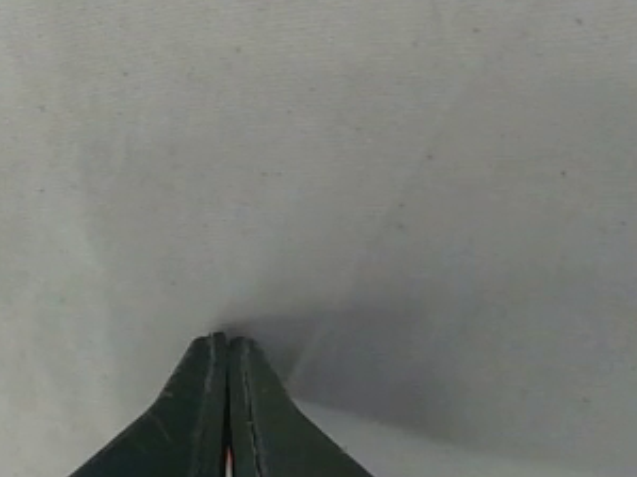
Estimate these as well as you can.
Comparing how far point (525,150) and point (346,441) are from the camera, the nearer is point (525,150).
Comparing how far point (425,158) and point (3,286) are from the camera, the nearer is point (425,158).
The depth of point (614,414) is 135 mm.
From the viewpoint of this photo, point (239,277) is 136 mm away.
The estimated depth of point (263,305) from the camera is 137 mm.
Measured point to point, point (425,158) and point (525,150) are 14 mm apart.
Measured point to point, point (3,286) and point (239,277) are 44 mm apart.
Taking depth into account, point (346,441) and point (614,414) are 43 mm apart.
